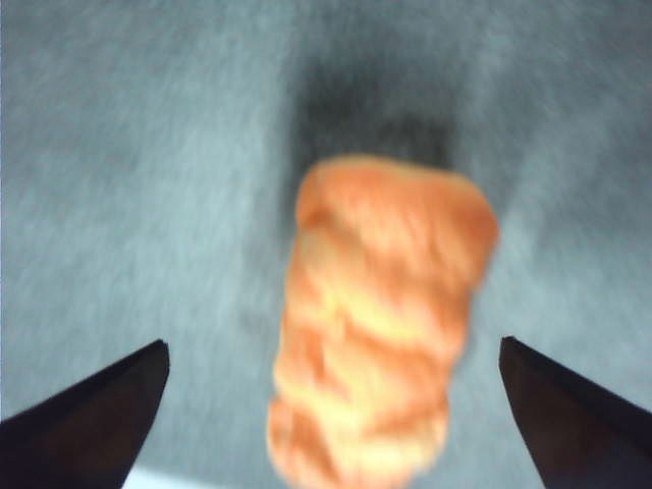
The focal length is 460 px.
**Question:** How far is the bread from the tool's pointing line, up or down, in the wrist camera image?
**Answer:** up by 0.9 cm

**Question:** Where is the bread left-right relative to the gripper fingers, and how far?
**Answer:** right by 1.1 cm

